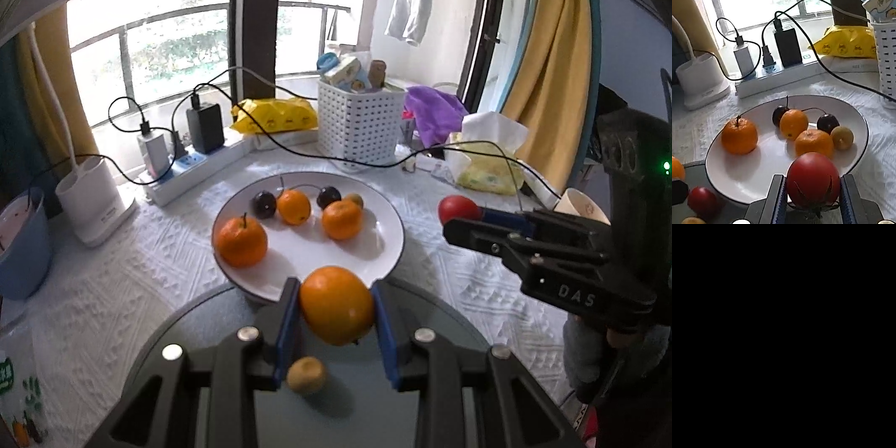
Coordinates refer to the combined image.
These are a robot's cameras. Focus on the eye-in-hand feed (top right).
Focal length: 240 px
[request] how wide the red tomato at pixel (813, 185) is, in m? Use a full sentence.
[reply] The red tomato at pixel (813, 185) is approximately 0.027 metres in width.
